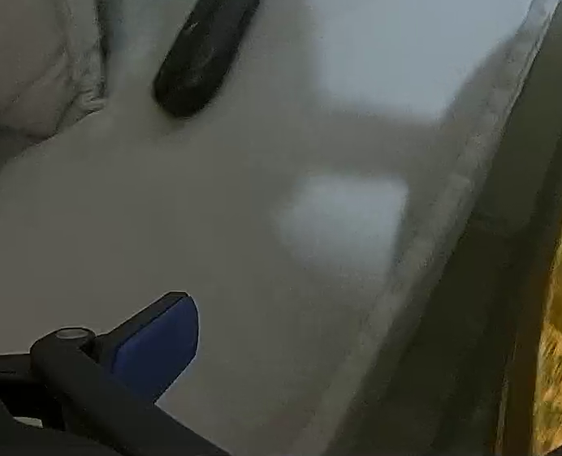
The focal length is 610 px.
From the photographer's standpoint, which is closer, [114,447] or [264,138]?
[114,447]

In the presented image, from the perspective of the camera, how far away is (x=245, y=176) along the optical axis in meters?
0.288

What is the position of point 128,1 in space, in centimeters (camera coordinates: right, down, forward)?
(-12.5, -17.3, 44.2)

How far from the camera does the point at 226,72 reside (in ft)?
1.051

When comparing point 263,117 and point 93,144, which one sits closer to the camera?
point 263,117

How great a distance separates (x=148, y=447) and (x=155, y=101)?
0.871 feet

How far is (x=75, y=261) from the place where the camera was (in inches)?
11.62

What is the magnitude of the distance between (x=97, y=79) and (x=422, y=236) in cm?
26.5

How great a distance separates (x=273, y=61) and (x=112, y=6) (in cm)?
19.3

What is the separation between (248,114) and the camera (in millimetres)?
304

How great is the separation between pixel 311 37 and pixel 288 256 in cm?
13.0

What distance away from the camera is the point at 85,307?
28.0 centimetres

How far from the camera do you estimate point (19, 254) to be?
316 mm

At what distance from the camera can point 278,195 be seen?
281mm

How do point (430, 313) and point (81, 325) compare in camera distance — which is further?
point (430, 313)

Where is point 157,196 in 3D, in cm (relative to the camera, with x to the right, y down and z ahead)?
(-6.1, -1.4, 29.7)

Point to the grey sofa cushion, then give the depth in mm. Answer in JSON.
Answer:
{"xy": [239, 200], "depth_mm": 284}

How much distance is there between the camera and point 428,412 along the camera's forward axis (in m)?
0.285
